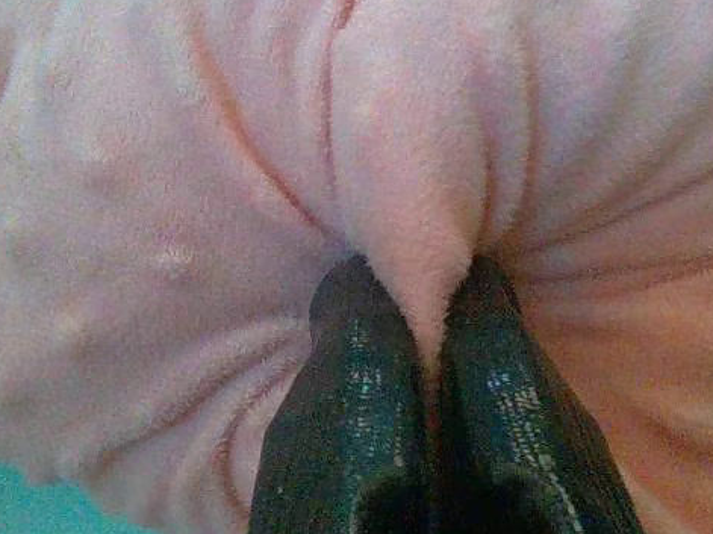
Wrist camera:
farther object (the spot at (183, 460) | the spot at (688, 109)) - The spot at (183, 460).
depth at the spot at (365, 130) - 3.2 inches.
distance camera to the spot at (550, 79) - 3.2 inches.
the spot at (292, 40) depth estimate - 3.4 inches.
camera depth of the spot at (678, 24) - 3.1 inches.
